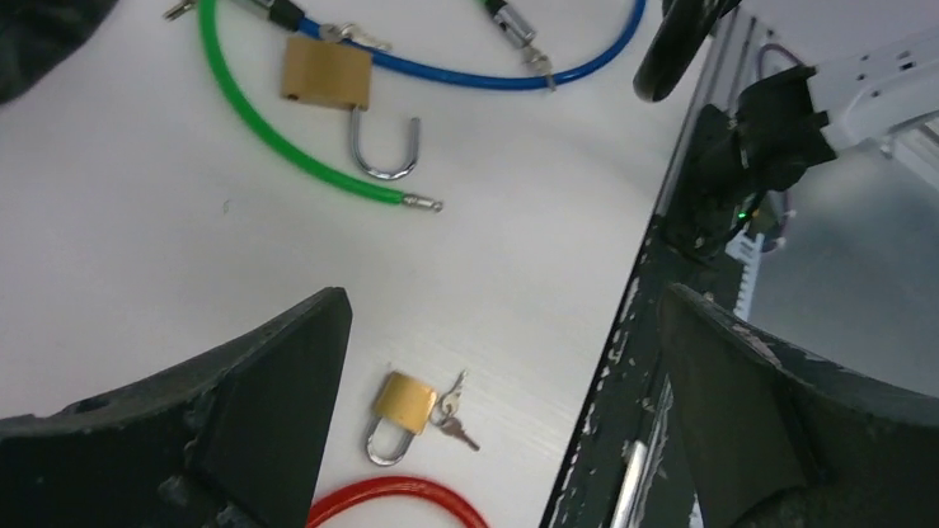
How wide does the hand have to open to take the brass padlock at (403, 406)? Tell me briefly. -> Edge to edge, the brass padlock at (403, 406) spans 3.5 centimetres.
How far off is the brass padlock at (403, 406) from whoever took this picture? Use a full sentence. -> The image puts the brass padlock at (403, 406) at a depth of 37.1 centimetres.
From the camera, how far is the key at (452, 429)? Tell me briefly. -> The key at (452, 429) is at a depth of 38.9 centimetres.
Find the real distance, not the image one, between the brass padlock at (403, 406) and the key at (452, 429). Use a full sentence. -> The actual distance between the brass padlock at (403, 406) and the key at (452, 429) is close to 4.3 centimetres.
